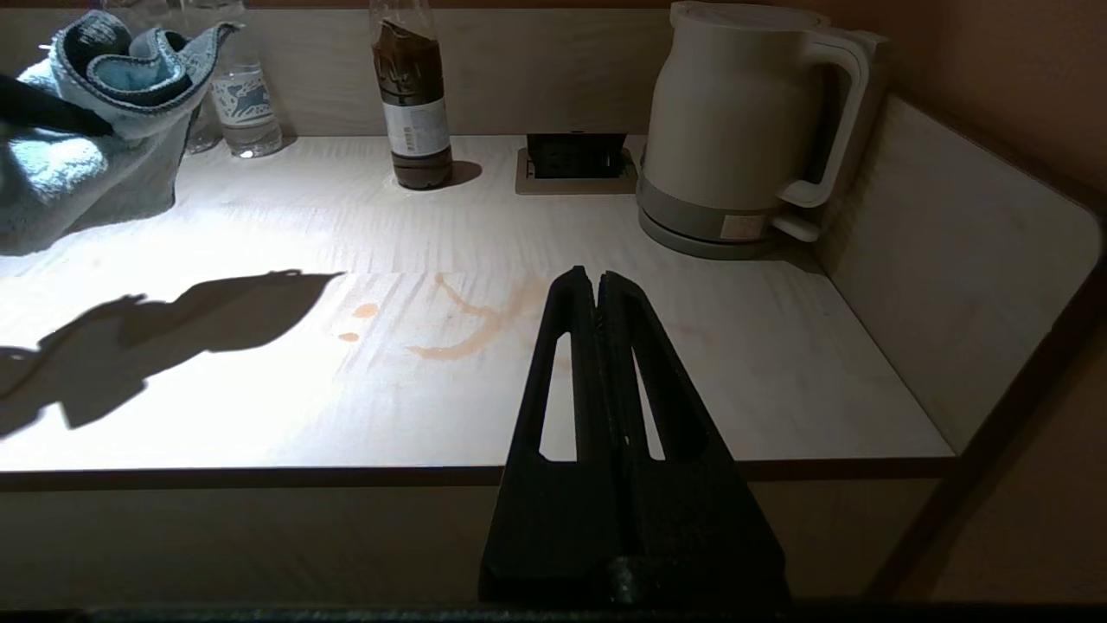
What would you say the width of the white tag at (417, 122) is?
Approximately 6.0 centimeters.
